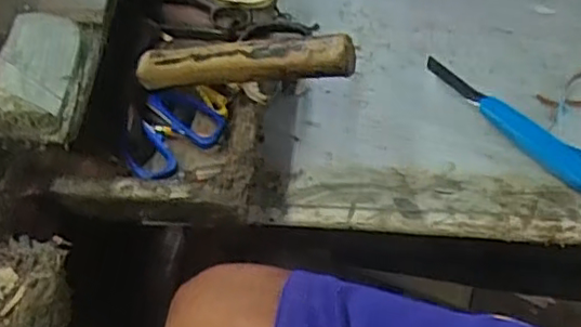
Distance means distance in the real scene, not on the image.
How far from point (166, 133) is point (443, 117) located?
28.3cm

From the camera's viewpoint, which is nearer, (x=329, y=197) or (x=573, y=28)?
(x=329, y=197)

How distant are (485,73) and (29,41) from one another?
46.6cm

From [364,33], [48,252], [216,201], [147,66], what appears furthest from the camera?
[364,33]

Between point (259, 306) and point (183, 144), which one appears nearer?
point (259, 306)

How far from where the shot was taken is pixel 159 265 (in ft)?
3.057

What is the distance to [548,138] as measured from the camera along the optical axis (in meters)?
0.663

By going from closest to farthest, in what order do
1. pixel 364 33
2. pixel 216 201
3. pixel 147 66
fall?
pixel 216 201, pixel 147 66, pixel 364 33

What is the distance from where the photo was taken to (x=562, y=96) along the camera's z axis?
71.7 cm

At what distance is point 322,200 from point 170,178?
5.65 inches

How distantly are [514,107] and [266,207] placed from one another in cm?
28.2

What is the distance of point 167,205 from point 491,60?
0.401 meters

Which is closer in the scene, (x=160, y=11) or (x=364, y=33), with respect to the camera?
(x=160, y=11)

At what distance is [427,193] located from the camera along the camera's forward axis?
64.5 cm

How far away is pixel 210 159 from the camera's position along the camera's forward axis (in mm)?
619

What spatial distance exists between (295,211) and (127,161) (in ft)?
0.525

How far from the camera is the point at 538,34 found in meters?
0.776

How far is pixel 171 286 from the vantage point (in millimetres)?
940

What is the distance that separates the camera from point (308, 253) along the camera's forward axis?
0.900 meters

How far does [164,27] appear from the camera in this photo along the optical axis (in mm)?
678

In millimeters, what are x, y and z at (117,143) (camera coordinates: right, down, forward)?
(-156, -18, 610)

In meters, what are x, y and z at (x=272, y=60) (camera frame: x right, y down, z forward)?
(-0.015, -0.086, 0.564)

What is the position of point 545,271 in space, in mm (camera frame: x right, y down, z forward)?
(336, 142, 898)
